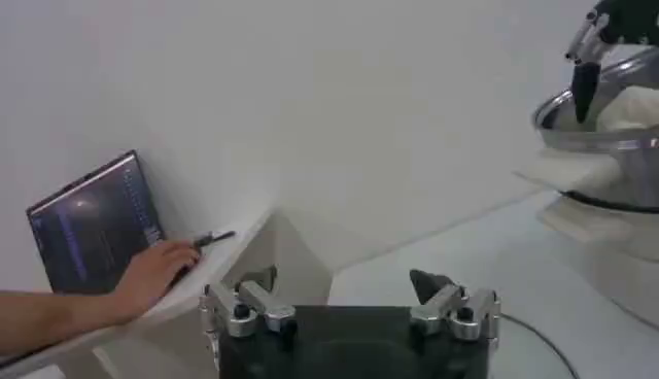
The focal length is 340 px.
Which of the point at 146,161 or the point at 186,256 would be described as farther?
the point at 146,161

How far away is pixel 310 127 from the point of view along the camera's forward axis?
0.674 meters

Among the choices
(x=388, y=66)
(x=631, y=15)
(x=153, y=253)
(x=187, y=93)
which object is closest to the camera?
(x=631, y=15)

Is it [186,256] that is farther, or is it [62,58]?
[62,58]

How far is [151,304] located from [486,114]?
0.634 meters

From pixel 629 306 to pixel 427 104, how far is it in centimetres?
42.1

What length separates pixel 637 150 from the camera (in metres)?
0.257

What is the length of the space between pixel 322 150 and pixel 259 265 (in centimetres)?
30.5

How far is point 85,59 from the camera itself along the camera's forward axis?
689 mm

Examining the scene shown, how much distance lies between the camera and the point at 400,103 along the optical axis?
2.098ft

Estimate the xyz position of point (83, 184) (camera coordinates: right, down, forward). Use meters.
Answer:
(-0.553, -0.020, 0.757)

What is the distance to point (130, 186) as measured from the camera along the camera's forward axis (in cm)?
73.0

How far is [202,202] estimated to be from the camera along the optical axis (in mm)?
754

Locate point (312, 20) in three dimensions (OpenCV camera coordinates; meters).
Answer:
(-0.032, -0.316, 0.615)

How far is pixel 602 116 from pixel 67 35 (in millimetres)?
925

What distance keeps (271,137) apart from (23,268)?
76.9 centimetres

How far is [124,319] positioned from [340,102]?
19.43 inches

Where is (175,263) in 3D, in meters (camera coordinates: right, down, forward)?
(-0.240, 0.107, 0.524)

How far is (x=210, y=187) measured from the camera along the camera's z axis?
0.740 metres

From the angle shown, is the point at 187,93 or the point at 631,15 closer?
the point at 631,15

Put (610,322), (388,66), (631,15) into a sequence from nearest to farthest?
(631,15)
(610,322)
(388,66)

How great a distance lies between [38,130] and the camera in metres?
0.751

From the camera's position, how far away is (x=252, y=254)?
77.4cm
